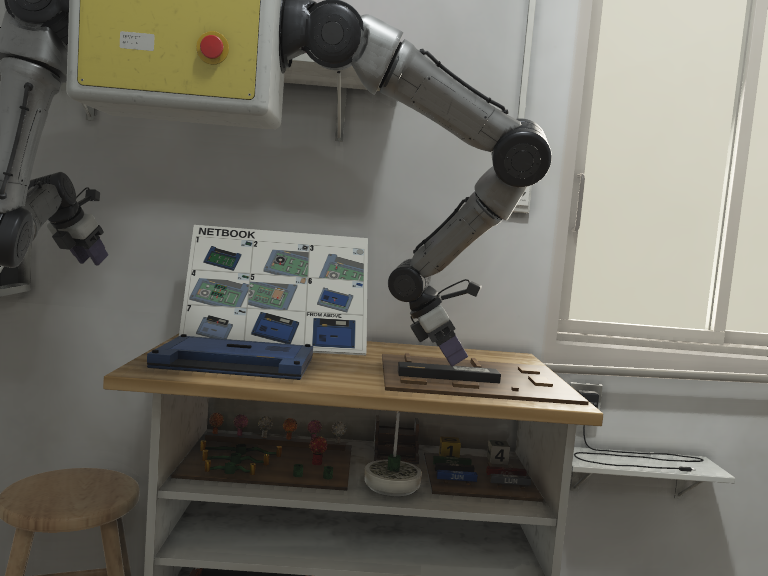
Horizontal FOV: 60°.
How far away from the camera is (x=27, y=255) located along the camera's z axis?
169.8 cm

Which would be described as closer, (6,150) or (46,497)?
(6,150)

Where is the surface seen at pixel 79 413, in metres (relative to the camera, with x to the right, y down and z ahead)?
(-0.791, 0.326, 1.744)

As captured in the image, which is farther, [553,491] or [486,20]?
[486,20]

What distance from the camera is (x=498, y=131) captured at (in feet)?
3.73

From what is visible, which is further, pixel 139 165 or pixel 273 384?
pixel 139 165

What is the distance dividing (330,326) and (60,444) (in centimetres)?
81.2

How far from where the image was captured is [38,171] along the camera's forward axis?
1.68 m

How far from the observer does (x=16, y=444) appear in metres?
1.75

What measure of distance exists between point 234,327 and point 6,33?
0.72 meters

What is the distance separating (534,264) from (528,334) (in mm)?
182

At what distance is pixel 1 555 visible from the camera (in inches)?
70.00

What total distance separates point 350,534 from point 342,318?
1.607 ft

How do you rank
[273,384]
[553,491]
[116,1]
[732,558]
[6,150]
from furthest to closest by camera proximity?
[732,558], [553,491], [273,384], [6,150], [116,1]

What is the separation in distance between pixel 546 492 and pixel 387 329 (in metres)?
0.56

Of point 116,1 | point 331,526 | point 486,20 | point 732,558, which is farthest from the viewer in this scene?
point 732,558

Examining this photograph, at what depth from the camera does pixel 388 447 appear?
1.64 meters

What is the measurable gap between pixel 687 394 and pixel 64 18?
1641mm

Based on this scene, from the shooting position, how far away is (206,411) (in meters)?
1.72

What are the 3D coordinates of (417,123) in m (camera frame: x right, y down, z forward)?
(0.084, -0.413, 1.685)

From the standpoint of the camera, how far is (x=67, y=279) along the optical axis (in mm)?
1709

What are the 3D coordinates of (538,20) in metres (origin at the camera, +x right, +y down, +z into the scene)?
(0.383, -0.664, 1.665)

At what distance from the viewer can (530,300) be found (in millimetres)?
1734
